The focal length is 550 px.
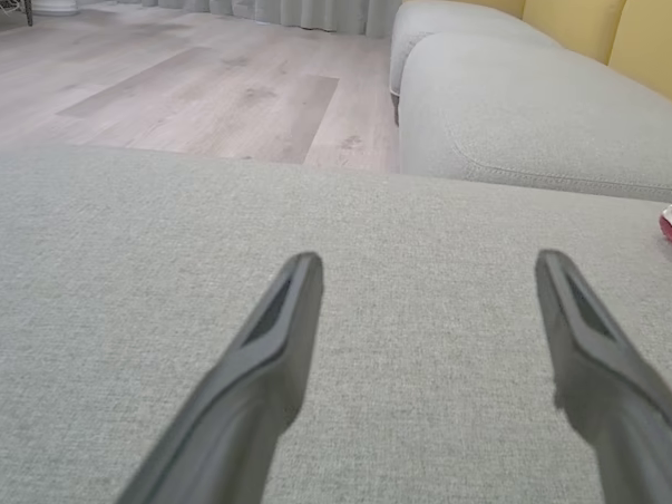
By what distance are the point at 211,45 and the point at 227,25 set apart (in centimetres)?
72.3

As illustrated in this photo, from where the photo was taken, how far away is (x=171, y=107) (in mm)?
1830

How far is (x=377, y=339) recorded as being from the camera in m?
0.272

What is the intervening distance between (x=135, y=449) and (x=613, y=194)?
610 millimetres

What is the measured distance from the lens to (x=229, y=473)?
6.9 cm

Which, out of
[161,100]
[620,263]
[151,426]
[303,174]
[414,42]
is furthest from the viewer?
[161,100]

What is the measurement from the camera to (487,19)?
77.41 inches

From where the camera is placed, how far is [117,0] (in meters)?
3.721

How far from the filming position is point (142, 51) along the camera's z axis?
2.482 metres

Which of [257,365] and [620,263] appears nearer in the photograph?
[257,365]

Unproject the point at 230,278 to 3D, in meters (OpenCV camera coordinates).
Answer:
(-0.056, 0.014, 0.312)

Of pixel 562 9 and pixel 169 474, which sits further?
pixel 562 9

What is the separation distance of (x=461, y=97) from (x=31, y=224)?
684 mm

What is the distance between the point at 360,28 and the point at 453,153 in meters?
3.241

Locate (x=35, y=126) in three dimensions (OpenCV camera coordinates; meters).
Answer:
(-0.798, -0.339, 1.574)

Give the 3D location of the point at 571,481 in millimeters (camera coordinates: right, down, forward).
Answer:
(93, 91, 207)

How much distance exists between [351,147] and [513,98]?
84.6 centimetres

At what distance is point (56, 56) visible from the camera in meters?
2.282

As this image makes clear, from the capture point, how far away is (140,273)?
31.5 cm

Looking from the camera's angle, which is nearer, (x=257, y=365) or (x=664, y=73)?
(x=257, y=365)

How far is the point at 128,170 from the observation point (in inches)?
17.98

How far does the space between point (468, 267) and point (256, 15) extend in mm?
3735

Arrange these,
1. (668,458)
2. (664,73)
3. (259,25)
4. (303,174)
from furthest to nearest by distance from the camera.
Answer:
(259,25), (664,73), (303,174), (668,458)
